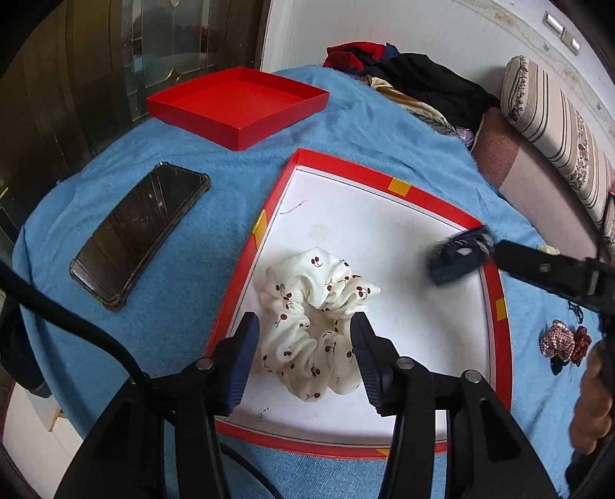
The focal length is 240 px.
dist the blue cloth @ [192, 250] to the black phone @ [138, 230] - 5.6cm
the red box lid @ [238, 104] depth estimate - 33.2cm
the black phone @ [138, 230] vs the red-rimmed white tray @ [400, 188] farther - the red-rimmed white tray
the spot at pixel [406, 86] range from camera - 47.1cm
